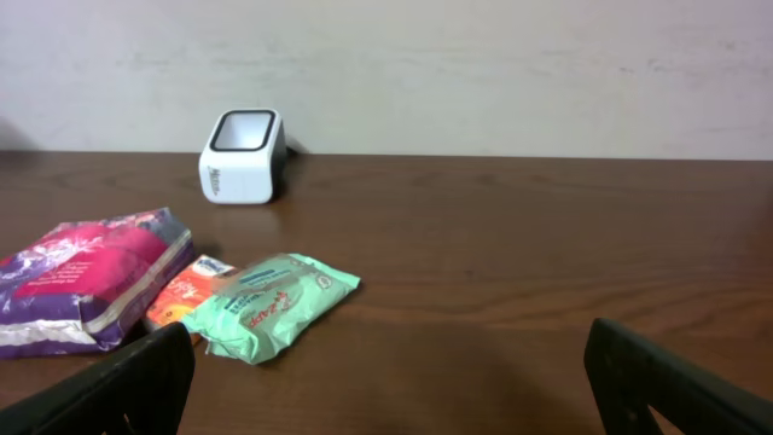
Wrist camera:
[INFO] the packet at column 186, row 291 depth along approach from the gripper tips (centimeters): 18.8
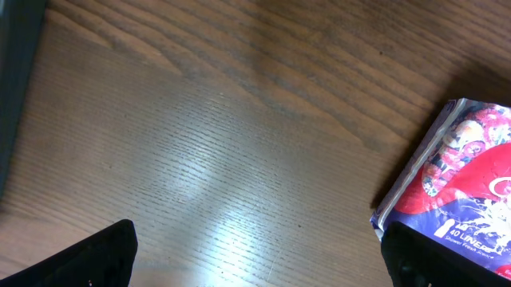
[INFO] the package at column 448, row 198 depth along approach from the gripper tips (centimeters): 7.2
